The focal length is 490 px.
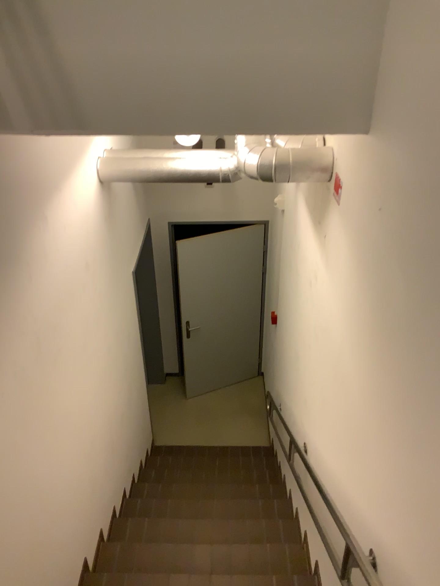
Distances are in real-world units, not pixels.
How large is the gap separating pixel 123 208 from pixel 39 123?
203 centimetres

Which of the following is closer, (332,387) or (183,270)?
(332,387)

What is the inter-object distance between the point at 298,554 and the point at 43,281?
6.71 ft

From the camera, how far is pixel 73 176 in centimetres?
235

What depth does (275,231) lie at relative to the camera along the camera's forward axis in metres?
4.61

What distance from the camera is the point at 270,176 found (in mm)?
2211

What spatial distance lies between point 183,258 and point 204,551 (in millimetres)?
2584

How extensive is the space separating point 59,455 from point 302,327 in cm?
151

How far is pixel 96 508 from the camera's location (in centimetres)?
270

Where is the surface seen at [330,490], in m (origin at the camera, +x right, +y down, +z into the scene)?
(0.49, 0.89, 2.14)

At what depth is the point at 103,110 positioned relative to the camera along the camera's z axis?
1515 mm

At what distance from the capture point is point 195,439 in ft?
15.8

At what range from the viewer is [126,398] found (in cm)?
353

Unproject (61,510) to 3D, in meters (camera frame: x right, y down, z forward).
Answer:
(-0.68, 0.98, 2.12)

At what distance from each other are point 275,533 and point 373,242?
2.17 m

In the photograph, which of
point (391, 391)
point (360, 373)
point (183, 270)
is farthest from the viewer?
point (183, 270)

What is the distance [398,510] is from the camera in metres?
1.28

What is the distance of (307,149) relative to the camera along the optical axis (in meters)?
2.07

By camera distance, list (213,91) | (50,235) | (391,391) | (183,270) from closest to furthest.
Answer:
(391,391), (213,91), (50,235), (183,270)

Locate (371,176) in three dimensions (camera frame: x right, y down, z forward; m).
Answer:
(0.47, -0.34, 1.52)

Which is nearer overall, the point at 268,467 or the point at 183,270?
the point at 268,467

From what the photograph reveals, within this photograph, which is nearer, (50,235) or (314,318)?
(50,235)

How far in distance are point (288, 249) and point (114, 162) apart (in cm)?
132
